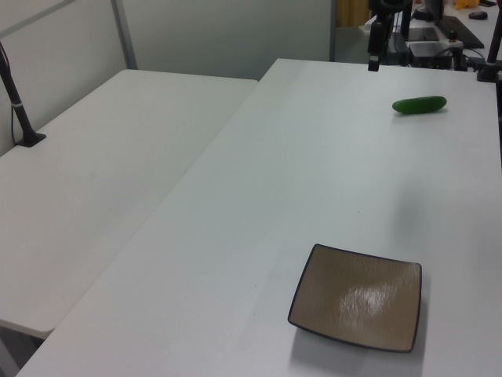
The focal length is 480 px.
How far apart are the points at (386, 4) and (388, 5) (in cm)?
0.6
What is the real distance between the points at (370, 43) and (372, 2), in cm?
8.0
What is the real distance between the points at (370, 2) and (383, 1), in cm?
3.0
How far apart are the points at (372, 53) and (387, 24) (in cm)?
6.9
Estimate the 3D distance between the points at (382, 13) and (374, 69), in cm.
11.1
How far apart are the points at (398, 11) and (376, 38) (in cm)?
7.0
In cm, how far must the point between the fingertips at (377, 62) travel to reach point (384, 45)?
4.9
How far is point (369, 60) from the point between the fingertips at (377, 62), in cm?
5.4
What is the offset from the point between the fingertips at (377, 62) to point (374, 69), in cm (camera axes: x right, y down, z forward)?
-1.8, 2.6, -4.4
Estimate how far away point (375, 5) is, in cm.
95.5
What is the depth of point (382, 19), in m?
0.960
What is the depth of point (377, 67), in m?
1.007
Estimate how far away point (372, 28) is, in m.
0.948
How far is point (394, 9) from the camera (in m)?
0.948
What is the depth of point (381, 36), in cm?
94.7
